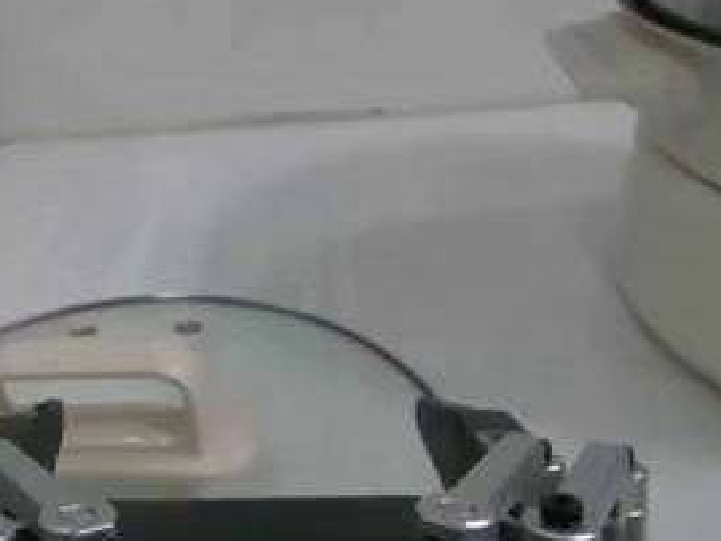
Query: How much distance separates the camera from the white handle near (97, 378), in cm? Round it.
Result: 31
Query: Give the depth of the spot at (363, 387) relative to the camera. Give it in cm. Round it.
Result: 40
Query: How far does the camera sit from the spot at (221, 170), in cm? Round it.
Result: 63
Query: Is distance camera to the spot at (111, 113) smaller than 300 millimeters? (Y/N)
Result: N
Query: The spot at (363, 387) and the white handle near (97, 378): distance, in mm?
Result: 133
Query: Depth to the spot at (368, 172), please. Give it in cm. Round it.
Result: 61
